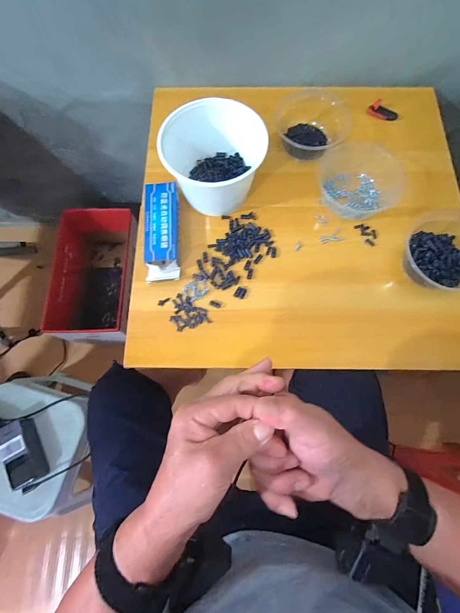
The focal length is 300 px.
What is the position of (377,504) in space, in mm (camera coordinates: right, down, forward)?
(128, 172, 259)

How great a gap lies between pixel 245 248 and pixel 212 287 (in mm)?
91

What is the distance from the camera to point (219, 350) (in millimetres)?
489

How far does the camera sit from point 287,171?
581 mm

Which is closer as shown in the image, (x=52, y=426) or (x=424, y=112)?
(x=424, y=112)

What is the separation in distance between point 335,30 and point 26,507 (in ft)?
4.141

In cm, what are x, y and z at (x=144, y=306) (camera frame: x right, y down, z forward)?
(-14.5, 0.0, 50.5)

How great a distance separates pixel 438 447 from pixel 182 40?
129.7 cm

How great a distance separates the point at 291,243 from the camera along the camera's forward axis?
531 millimetres

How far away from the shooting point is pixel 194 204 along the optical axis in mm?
528

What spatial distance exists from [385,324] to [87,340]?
2.660 feet

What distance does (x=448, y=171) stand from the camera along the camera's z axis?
56.8 cm

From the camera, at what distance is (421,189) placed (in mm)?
571

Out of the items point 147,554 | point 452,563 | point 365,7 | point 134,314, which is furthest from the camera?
point 365,7

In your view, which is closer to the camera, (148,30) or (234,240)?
(234,240)

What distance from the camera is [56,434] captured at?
68.2 centimetres

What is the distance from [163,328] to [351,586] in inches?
15.13

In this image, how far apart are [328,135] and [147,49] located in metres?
0.413

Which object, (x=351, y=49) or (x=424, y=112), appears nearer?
(x=424, y=112)

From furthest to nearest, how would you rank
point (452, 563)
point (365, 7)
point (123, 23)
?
point (365, 7) > point (123, 23) > point (452, 563)

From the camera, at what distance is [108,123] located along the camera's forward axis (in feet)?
2.471

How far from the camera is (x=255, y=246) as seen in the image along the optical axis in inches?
20.74

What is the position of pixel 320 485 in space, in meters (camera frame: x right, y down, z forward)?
(0.080, 0.158, 0.263)
